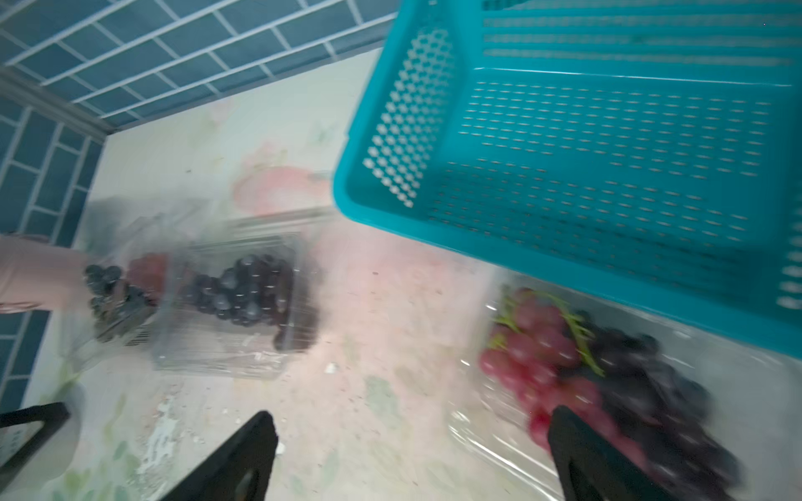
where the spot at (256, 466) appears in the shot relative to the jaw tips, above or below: below
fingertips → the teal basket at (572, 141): 29.7 centimeters
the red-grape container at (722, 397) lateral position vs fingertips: 23.0 centimeters right
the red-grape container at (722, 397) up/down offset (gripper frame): 8.7 centimeters down
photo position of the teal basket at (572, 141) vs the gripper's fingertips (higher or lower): higher
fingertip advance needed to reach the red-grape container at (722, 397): 7.9 centimeters
